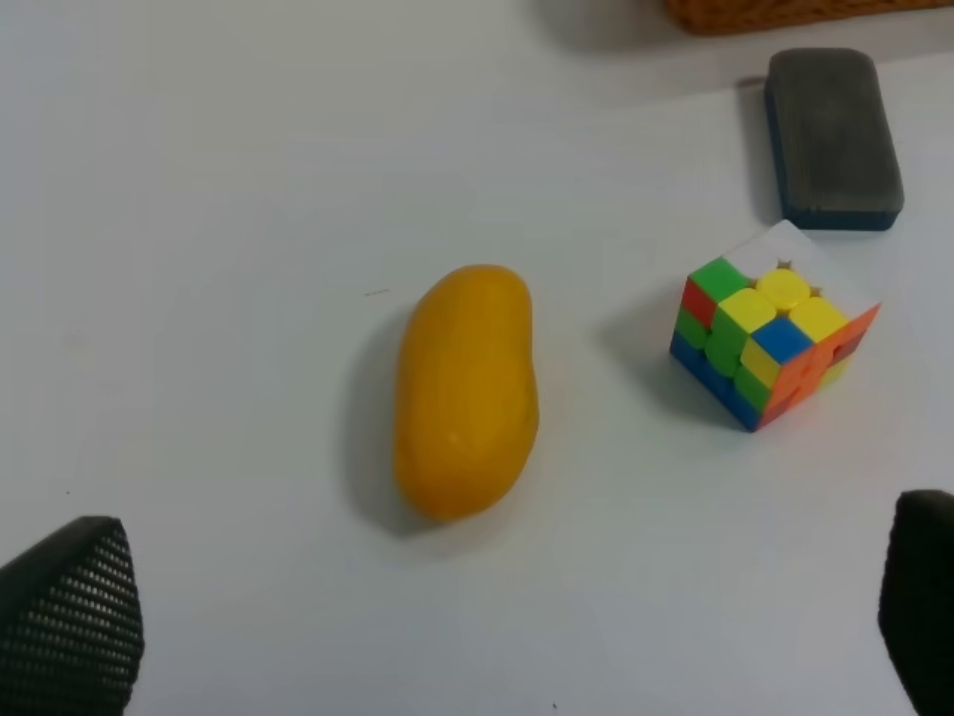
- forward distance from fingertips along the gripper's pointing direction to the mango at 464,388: 18.2cm
